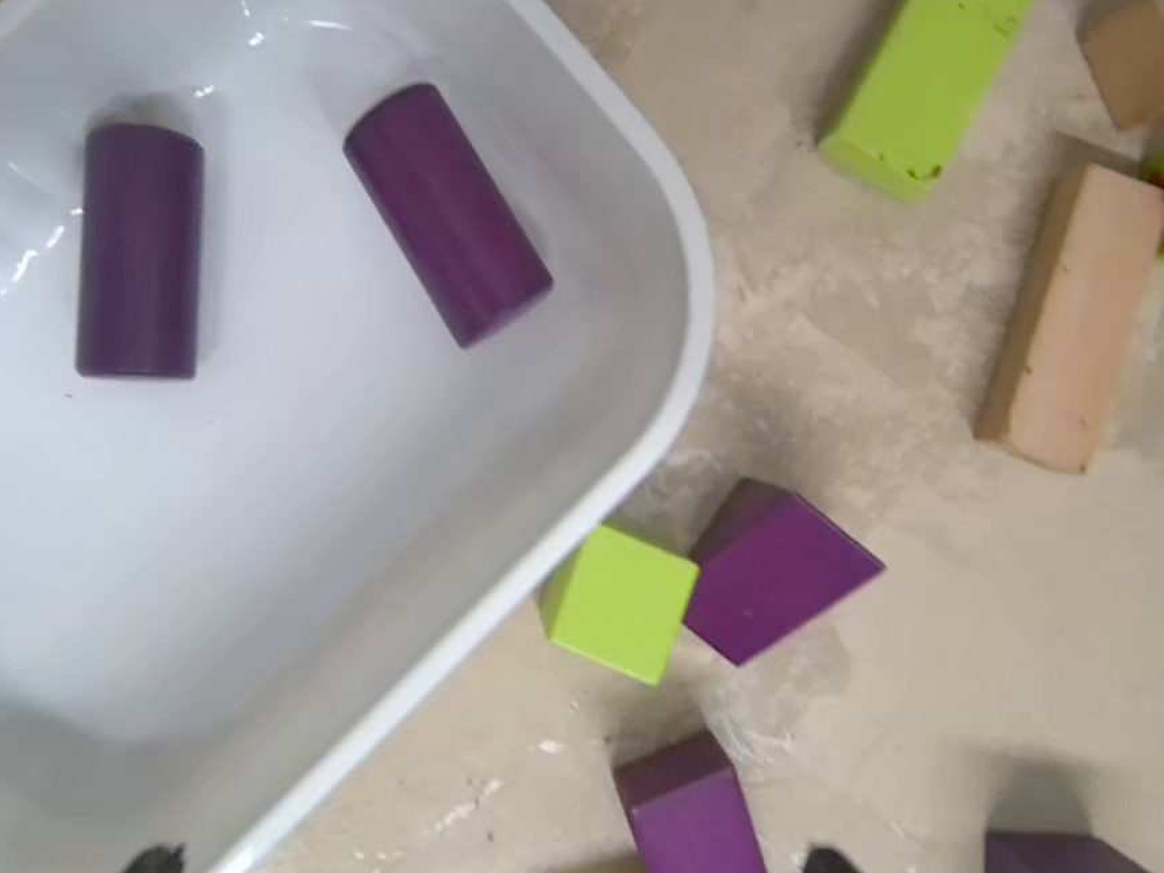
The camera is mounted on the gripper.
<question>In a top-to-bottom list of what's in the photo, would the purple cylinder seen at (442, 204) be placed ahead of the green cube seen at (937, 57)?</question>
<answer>no</answer>
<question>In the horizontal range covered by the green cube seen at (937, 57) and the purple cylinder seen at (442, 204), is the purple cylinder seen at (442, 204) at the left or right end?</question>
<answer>left</answer>
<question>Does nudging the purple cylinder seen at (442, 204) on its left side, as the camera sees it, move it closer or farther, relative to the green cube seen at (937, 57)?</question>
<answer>closer</answer>
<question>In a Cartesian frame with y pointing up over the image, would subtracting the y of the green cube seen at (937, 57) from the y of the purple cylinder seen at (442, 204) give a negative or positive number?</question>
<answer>negative</answer>
